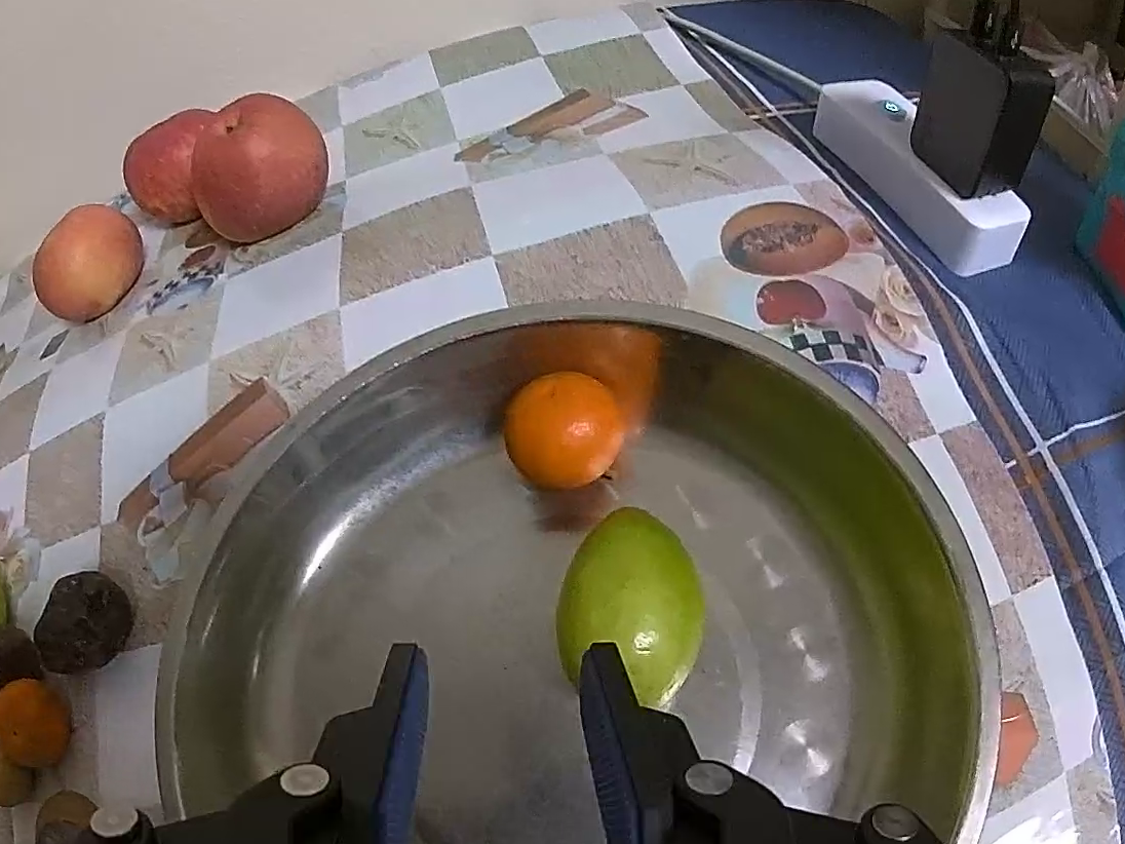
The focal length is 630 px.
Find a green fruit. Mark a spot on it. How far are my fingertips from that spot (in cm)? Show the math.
Where the fingertips would meet: at (501, 673), depth ≈ 12.9 cm
Green fruit: at (633, 593), depth ≈ 14.6 cm
Forward = object depth - fingertip depth = 14.6 - 12.9 = 1.7 cm
Right of the fingertips ≈ 3.1 cm
Down from the fingertips ≈ -1.4 cm
Straight-line distance = √(forward² + right² + down²) = √(1.7² + 3.1² + (-1.4)²) = 3.8 cm
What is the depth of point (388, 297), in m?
0.24
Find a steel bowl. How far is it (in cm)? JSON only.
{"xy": [845, 677], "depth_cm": 15.5}
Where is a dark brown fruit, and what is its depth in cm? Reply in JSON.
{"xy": [86, 621], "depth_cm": 19.3}
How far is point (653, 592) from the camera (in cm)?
14.5
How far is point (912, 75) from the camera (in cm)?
26.8
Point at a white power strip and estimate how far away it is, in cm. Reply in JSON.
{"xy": [861, 121], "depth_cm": 21.4}
